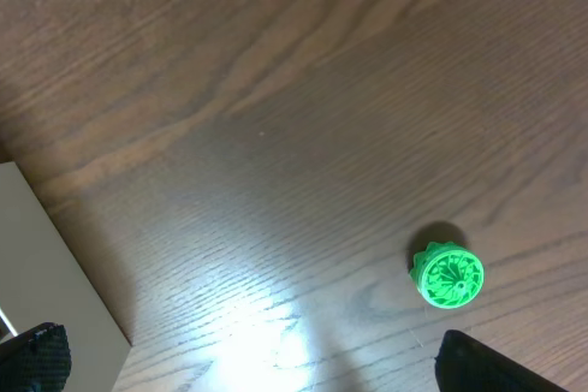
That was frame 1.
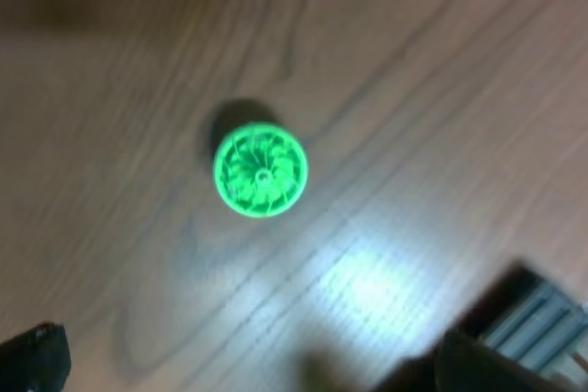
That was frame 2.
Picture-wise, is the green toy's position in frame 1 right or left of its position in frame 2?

right

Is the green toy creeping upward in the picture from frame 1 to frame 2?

yes

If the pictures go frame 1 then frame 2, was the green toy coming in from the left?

no

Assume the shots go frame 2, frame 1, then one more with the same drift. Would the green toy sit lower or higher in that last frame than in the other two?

lower

